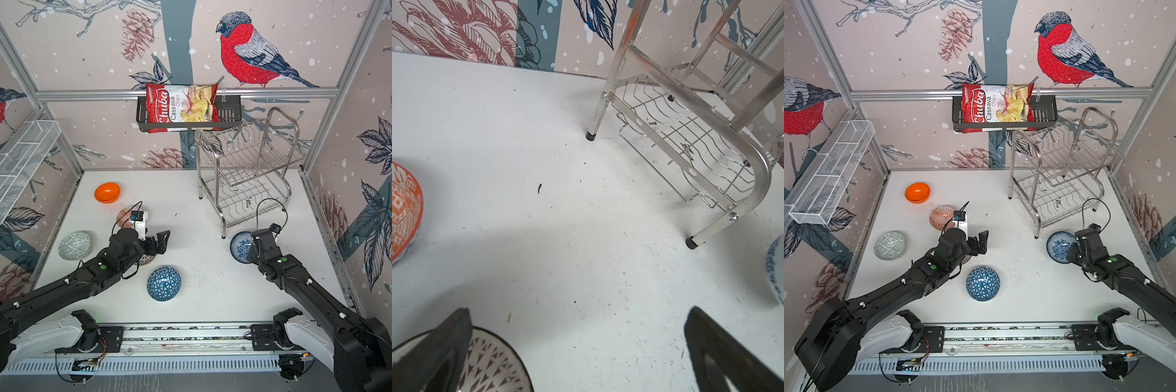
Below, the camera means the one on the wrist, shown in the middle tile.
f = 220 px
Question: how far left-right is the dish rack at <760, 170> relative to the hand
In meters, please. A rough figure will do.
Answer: 0.19 m to the right

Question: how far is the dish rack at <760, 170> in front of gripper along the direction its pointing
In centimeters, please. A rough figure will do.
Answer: around 14 cm

